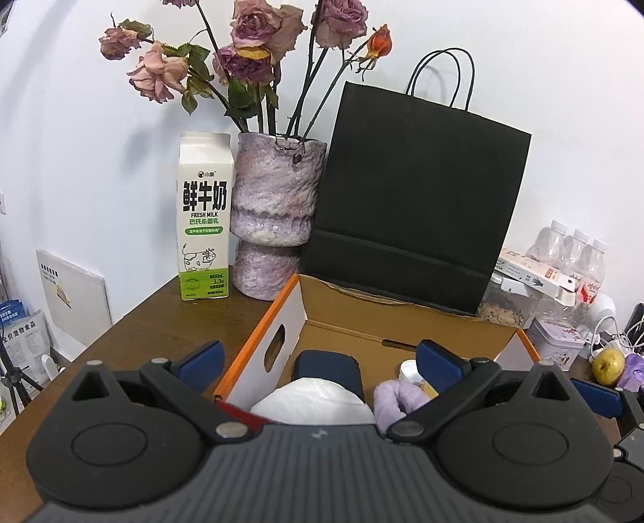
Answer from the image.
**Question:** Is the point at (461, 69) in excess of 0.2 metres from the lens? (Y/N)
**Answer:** Y

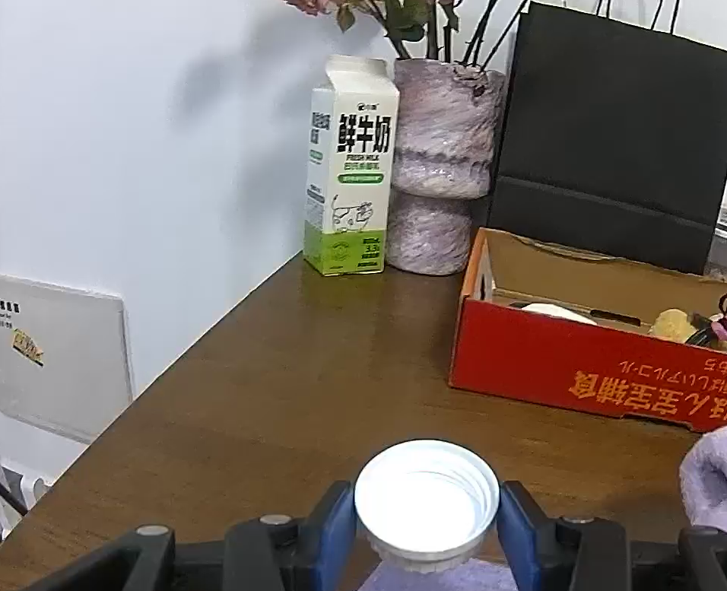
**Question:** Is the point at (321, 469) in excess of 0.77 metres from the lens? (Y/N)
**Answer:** N

